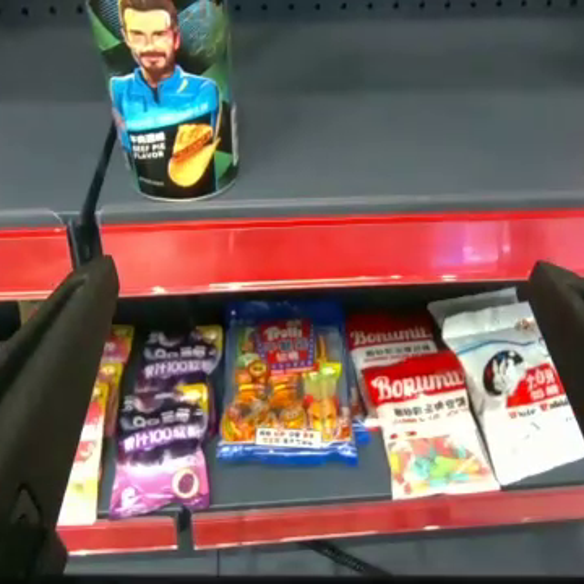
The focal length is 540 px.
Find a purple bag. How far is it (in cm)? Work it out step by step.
Location: (166, 416)
Edges: (119, 418), (207, 426)
Apparent size = sqrt((207 - 119)**2 + (426 - 418)**2) = 88 px
Actual size ~ 10.8 cm
Depth = focal length * actual size / apparent size = 540 * 10.8 / 88 = 66.3 cm
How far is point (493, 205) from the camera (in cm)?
29.6
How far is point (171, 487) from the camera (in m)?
0.581
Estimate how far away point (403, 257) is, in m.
0.296
